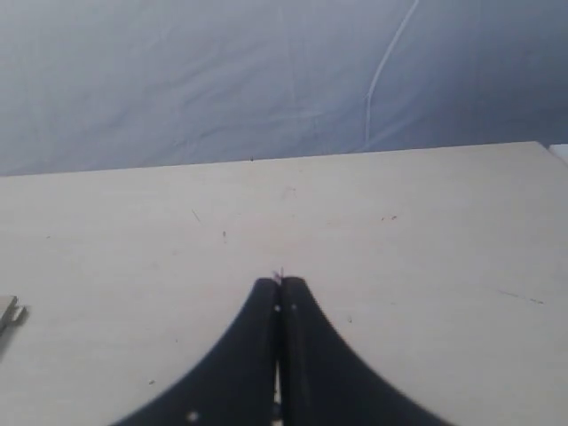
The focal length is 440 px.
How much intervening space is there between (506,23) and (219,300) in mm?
681

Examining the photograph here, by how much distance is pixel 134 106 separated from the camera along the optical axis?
0.79 metres

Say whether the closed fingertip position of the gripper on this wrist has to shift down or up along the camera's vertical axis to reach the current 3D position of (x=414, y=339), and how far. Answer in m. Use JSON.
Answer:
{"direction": "down", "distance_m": 0.086}

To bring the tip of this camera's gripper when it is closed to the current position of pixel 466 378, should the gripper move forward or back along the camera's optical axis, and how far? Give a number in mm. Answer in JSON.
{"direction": "forward", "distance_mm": 208}

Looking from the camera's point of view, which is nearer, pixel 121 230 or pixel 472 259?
pixel 472 259

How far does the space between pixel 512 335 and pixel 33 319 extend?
0.42m

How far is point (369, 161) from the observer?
2.113 feet

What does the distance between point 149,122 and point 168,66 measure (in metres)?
0.11

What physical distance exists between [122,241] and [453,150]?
18.91 inches

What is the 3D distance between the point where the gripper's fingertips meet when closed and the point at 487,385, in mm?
273

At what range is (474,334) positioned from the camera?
363mm

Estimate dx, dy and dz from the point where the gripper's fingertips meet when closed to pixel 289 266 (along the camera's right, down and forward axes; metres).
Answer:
(0.008, 0.042, 0.329)

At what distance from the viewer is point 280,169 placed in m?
0.64

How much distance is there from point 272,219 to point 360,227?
105mm

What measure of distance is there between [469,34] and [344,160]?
341 mm

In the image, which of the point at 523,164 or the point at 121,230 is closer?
the point at 121,230

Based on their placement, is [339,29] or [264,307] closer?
[264,307]

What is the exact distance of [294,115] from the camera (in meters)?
0.82

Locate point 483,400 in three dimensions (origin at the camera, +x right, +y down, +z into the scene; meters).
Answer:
(0.141, 0.145, 0.312)

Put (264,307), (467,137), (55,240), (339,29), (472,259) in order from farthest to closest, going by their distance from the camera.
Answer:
(467,137)
(339,29)
(55,240)
(472,259)
(264,307)

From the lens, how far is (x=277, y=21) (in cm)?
74.2

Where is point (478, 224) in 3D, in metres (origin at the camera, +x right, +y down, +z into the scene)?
(0.219, 0.033, 0.492)

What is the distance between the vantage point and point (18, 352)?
37.4 centimetres

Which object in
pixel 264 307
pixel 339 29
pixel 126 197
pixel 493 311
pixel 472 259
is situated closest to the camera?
pixel 264 307

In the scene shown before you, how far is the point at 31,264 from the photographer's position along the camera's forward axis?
0.48 meters

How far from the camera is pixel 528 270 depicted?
42.5cm

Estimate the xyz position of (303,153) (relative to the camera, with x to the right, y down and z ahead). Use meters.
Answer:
(0.041, -0.081, 0.857)
